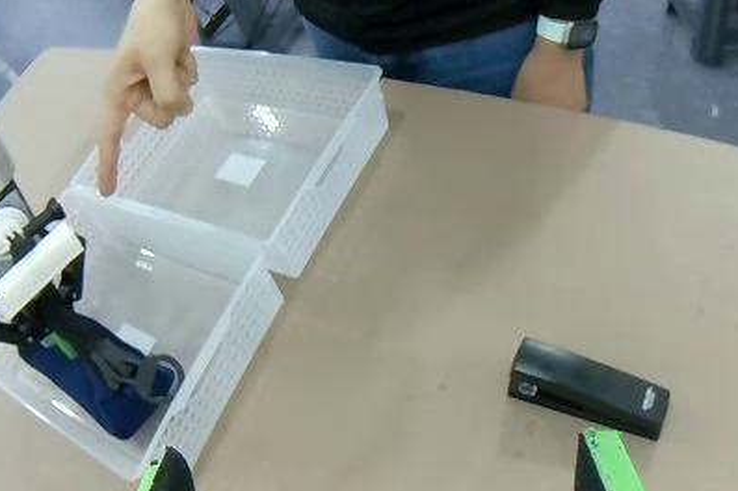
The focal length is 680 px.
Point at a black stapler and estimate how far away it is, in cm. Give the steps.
Pixel: (553, 376)
Endpoints: (514, 365), (663, 415)
Size in pixels = √((663 - 514)² + (415 - 365)²) = 157 px
Actual size ≈ 11.0 cm
Distance from the camera = focal length · actual size / size in pixels = 680 · 11.0 / 157 = 47.6 cm
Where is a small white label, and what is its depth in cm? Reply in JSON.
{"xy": [238, 170], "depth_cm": 68.1}
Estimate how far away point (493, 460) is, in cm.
48.7
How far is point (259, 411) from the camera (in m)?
0.544
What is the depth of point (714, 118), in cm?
172.3
